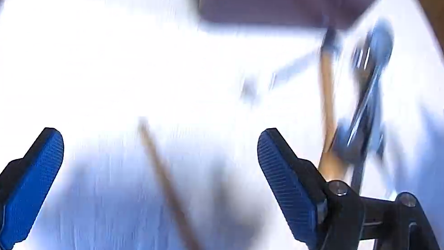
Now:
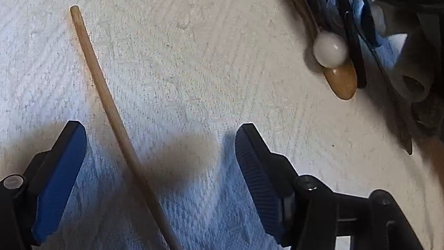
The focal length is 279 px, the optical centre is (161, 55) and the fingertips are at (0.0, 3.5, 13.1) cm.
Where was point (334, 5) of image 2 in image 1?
[355, 130]
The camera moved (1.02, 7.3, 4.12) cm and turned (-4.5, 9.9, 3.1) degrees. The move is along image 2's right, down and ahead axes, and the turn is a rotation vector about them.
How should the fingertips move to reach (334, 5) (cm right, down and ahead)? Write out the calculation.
Match in image 1: (355, 130)
Lens distortion: too large to triangulate
Depth by eye: about 18.0 cm
Right of the camera: about 13.2 cm
Down from the camera: about -3.7 cm
From the fingertips = (right, down, depth) - fingertips = (13.2, -3.7, 18.0) - (0.0, 3.5, 13.1) = (13.2, -7.2, 4.9) cm
Between the fingers? no
